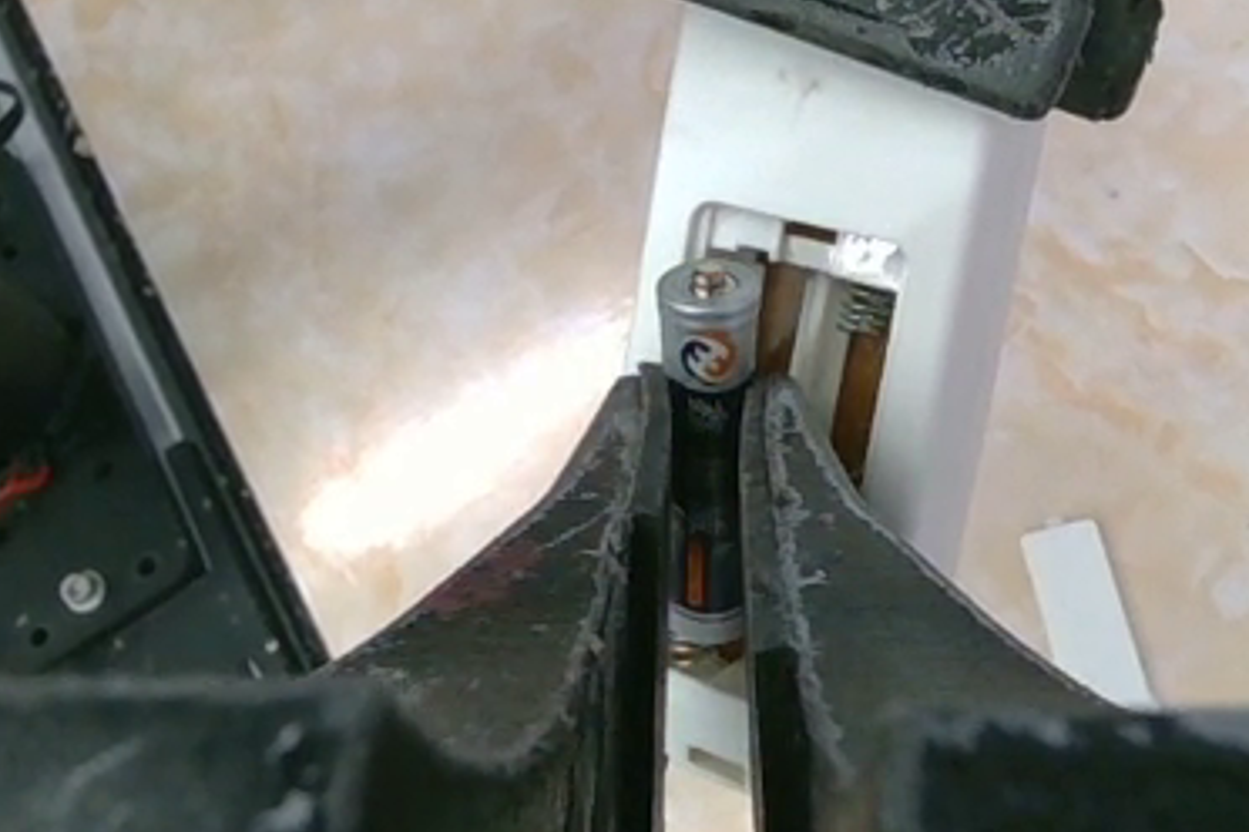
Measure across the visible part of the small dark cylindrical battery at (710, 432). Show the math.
Real size ≈ 3.9 cm
Endpoints: (710, 260), (710, 649)
Size in pixels = 649 − 260 = 389 px
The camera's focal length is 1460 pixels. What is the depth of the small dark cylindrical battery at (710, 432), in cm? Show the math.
Distance from the camera = focal length × real size ÷ size in pixels = 1460 × 3.9 ÷ 389 = 14.6 cm
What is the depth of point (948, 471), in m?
0.145
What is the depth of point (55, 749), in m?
0.033
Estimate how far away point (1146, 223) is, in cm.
48.5
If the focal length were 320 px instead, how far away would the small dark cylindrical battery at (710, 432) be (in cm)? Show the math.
Distance from the camera = focal length × real size ÷ size in pixels = 320 × 3.9 ÷ 389 = 3.2 cm
